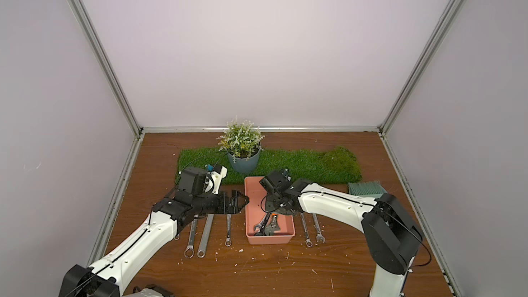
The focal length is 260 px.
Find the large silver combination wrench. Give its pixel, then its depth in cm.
(201, 252), 86.5 cm
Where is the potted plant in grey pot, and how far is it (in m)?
(241, 140), 0.949 m
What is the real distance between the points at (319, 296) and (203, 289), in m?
0.353
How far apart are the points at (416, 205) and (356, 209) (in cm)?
68.7
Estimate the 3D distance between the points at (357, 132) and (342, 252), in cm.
61.3
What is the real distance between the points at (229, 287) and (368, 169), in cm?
72.2
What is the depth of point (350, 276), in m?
0.825
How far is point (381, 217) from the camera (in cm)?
48.3
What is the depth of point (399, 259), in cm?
47.3
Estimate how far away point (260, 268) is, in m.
0.838
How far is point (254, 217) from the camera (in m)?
0.938
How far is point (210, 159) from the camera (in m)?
1.111
